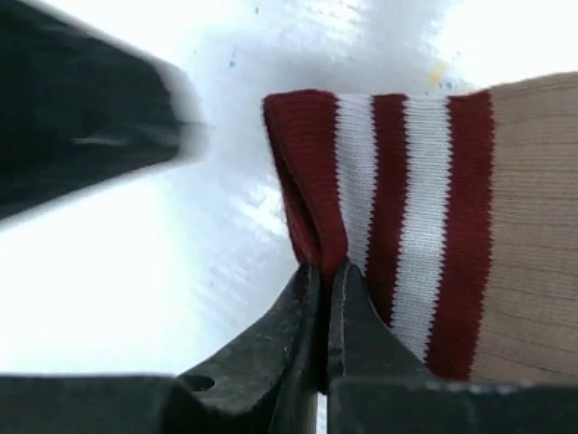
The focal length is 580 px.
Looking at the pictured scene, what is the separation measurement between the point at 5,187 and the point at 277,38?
0.353 feet

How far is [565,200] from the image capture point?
123mm

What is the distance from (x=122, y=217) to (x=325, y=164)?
89 mm

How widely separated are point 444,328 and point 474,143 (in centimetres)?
4.5

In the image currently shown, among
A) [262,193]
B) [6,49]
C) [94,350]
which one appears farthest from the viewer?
[94,350]

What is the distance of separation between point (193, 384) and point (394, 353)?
30mm

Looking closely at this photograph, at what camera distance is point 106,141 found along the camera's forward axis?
8.0cm

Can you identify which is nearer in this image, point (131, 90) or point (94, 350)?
point (131, 90)

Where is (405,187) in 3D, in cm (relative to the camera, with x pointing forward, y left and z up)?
(14.1, -2.9, 0.7)

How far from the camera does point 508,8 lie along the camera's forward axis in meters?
0.130

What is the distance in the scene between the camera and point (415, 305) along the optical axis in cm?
14.1

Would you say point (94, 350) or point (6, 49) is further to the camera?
point (94, 350)

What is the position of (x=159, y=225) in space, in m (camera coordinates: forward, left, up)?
(0.195, 0.042, -0.003)

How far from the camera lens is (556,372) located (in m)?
0.126

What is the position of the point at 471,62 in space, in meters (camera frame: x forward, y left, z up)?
(0.135, -0.044, 0.037)

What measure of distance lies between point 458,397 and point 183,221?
0.532 feet

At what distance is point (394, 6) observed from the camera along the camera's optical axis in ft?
0.478

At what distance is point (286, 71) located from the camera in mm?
165

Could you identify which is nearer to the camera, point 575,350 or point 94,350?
point 575,350

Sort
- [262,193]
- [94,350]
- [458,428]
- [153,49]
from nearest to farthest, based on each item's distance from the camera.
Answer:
[458,428] < [262,193] < [153,49] < [94,350]

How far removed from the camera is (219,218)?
0.180 meters

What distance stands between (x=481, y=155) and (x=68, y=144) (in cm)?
9.2

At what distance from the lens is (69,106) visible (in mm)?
77
